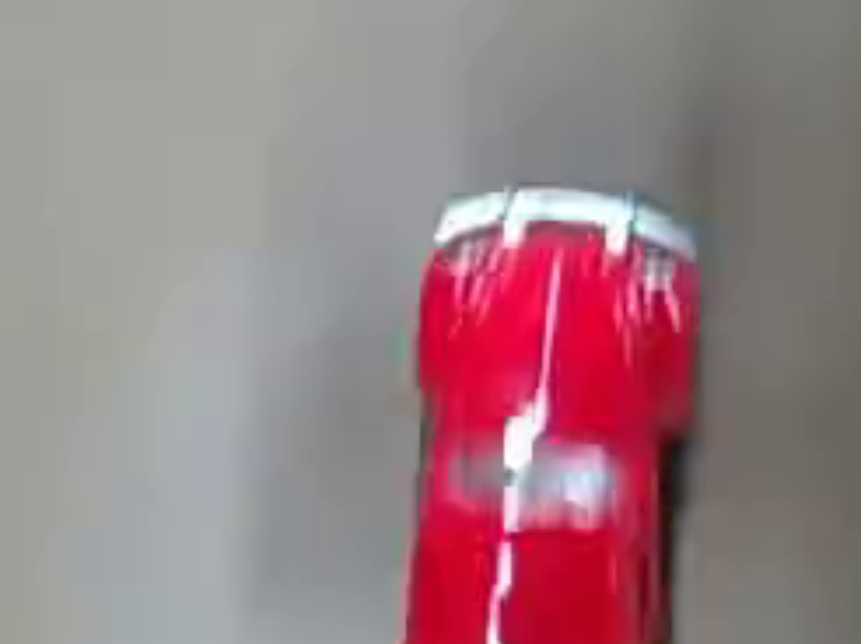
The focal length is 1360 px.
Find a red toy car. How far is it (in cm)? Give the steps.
Pixel: (540, 547)
Opposite edges: (410, 540), (668, 560)
Apparent size = sqrt((668 - 410)**2 + (560 - 540)**2) = 259 px
Real size ~ 4.3 cm
Distance = focal length * real size / apparent size = 1360 * 4.3 / 259 = 22.6 cm
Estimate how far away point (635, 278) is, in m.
0.219
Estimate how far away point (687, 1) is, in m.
0.235
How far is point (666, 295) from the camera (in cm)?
22.3
